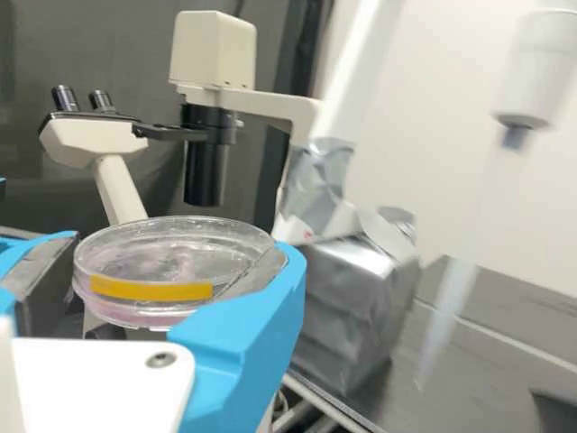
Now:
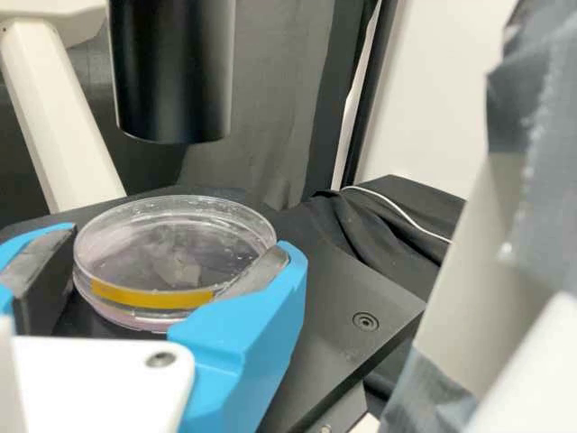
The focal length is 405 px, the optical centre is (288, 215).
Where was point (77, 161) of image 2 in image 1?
[134, 215]
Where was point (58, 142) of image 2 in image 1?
[125, 206]
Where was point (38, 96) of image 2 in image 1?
[115, 184]
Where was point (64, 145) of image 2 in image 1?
[128, 207]
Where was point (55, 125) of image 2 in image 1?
[124, 198]
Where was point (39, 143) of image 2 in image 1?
[115, 206]
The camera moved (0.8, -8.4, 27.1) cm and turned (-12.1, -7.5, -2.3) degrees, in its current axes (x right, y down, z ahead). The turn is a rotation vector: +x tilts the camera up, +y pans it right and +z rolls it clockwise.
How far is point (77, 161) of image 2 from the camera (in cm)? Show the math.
In image 1: (134, 215)
Lens distortion: small
Without the rotation = (134, 215) rotated by (12.1, 7.5, 2.3) degrees = (191, 125)
Parallax in x = 191 − 77 = 114 px
Pixels from centre = 191 − 288 = -97 px
Depth = (focal length × move right − pixels from centre × move ahead) ÷ parallax = (405 × 0.8 − (-97) × 27.1) ÷ 114 = (324 − (-2628.7)) ÷ 114 = 2952.7 ÷ 114 = 25.9 cm
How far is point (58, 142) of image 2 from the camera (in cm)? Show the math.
In image 1: (125, 206)
Lens distortion: small
Without the rotation = (125, 206) rotated by (12.1, 7.5, 2.3) degrees = (183, 115)
Parallax in x = 183 − 58 = 125 px
Pixels from centre = 183 − 288 = -105 px
Depth = (focal length × move right − pixels from centre × move ahead) ÷ parallax = (405 × 0.8 − (-105) × 27.1) ÷ 125 = (324 − (-2845.5)) ÷ 125 = 3169.5 ÷ 125 = 25.4 cm
